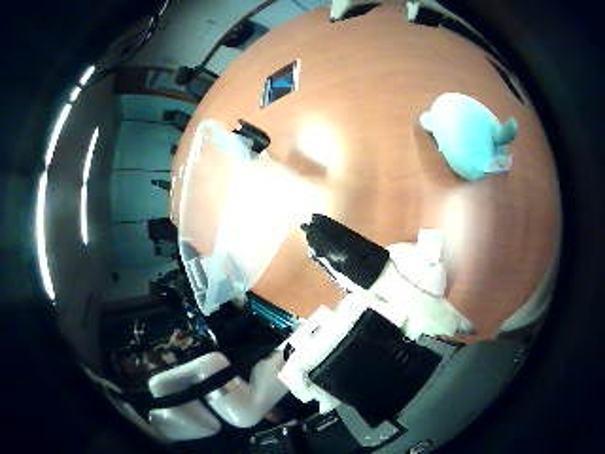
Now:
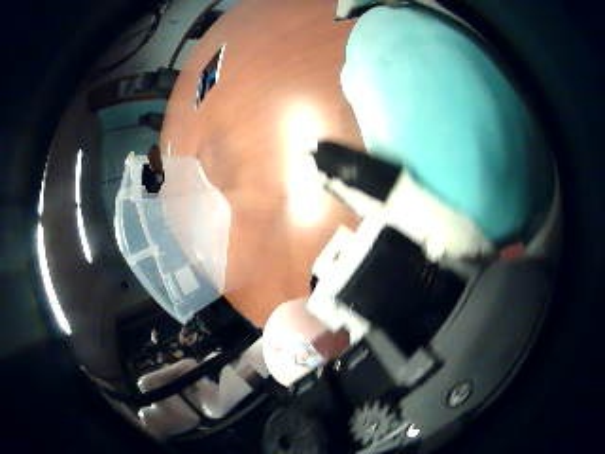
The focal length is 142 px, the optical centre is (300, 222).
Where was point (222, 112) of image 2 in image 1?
[310, 114]
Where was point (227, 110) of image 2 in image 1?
[318, 114]
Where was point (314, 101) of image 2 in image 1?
[399, 124]
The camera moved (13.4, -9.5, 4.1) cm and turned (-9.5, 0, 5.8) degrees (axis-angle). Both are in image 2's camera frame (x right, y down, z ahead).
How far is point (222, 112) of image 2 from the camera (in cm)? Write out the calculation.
In image 1: (310, 114)
Lens distortion: too large to triangulate
Depth ≈ 19.1 cm
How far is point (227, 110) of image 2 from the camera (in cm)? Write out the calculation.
In image 1: (318, 114)
Lens distortion: too large to triangulate
Depth ≈ 18.0 cm
